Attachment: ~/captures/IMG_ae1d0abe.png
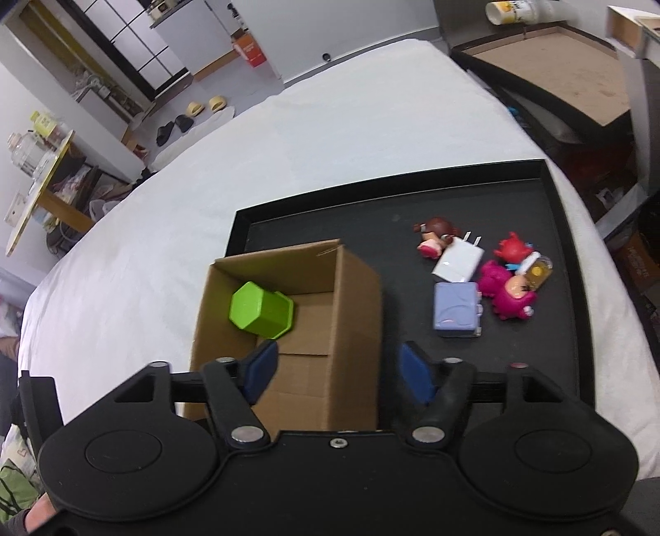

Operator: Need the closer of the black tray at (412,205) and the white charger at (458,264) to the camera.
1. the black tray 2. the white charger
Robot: 2
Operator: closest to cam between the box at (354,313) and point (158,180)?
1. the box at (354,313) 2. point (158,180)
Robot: 1
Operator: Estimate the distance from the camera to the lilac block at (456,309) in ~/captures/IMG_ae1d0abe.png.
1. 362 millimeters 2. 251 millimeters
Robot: 2
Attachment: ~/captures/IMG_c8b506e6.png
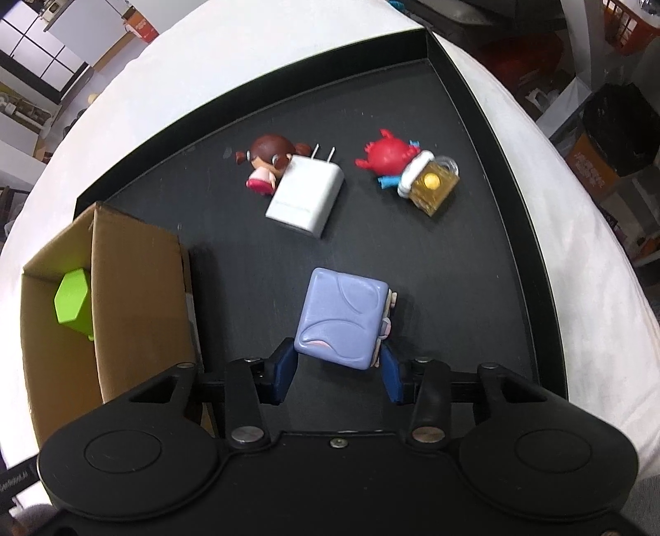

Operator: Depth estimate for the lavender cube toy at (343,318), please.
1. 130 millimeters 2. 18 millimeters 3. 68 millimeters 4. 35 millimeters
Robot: 1
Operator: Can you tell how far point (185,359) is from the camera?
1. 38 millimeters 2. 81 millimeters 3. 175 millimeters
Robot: 3
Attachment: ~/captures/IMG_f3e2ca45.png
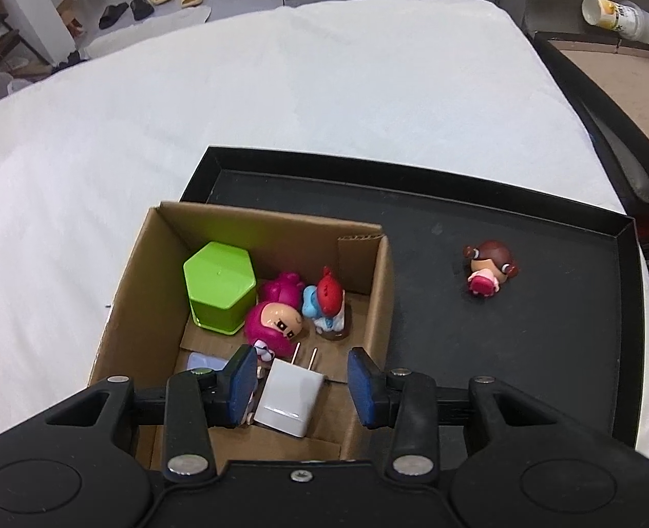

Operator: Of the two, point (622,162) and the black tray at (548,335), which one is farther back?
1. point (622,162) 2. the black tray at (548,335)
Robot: 1
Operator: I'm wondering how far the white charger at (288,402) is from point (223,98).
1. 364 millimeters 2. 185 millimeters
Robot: 1
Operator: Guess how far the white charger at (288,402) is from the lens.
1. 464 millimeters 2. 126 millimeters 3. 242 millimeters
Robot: 3
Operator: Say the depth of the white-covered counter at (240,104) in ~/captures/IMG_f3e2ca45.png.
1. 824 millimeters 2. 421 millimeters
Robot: 2
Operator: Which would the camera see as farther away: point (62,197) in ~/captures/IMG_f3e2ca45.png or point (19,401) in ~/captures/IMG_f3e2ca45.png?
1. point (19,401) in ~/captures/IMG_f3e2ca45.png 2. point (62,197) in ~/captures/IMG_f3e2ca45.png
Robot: 2
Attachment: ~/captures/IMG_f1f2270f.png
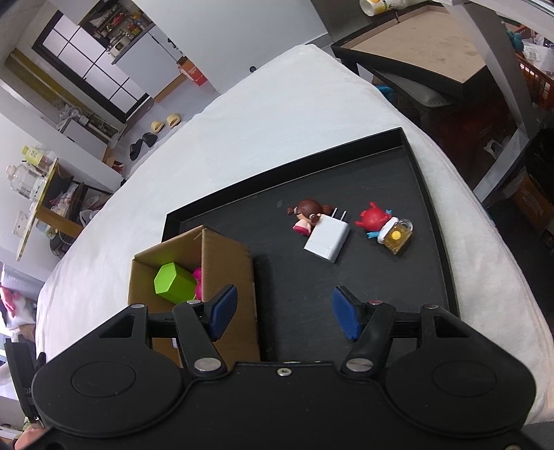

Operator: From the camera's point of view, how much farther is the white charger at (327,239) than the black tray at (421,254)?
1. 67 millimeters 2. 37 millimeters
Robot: 2
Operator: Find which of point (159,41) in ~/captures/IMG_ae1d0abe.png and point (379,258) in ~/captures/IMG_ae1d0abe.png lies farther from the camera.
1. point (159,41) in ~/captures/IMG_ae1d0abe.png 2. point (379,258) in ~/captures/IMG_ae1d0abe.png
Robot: 1
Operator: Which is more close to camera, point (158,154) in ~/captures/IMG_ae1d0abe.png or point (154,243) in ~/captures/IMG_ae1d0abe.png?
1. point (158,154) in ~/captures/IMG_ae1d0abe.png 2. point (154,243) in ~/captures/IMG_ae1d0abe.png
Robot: 2
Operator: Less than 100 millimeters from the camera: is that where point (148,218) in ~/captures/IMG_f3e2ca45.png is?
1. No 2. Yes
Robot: 1
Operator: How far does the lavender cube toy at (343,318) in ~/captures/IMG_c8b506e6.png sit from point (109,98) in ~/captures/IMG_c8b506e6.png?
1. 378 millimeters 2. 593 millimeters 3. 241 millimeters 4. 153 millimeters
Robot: 2
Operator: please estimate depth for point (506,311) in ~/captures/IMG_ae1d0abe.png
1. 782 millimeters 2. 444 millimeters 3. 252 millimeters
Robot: 3
